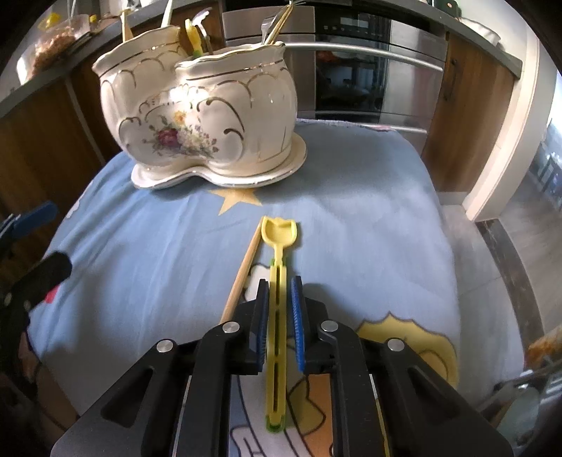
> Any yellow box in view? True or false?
false
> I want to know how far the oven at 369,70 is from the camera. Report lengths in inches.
about 15.5 inches
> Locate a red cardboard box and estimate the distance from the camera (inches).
The camera can't see the red cardboard box from here.
